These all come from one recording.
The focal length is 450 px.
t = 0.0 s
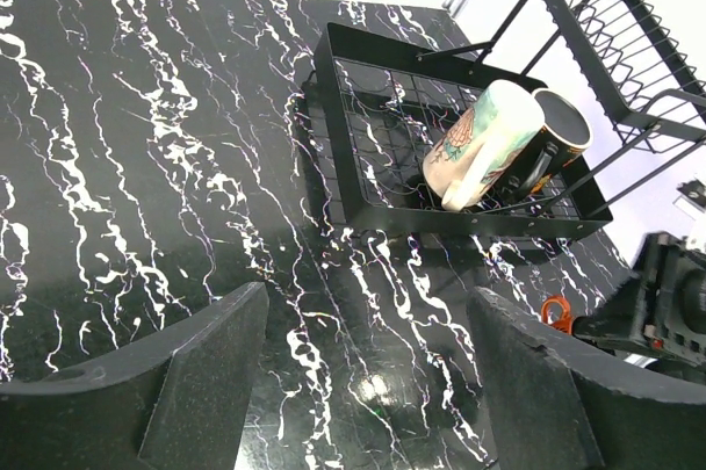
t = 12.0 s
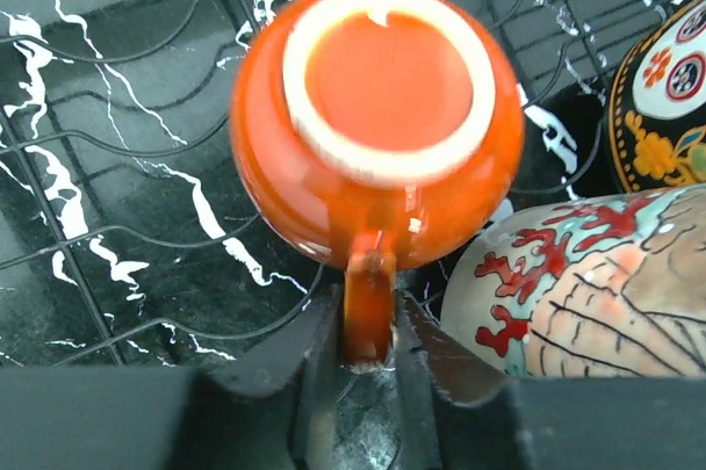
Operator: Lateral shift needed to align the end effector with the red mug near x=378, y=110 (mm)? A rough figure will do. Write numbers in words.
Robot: right three millimetres
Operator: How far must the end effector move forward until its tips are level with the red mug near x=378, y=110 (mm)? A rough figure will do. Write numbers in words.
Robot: eleven millimetres
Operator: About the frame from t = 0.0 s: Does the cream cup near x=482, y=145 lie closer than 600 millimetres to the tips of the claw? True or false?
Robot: true
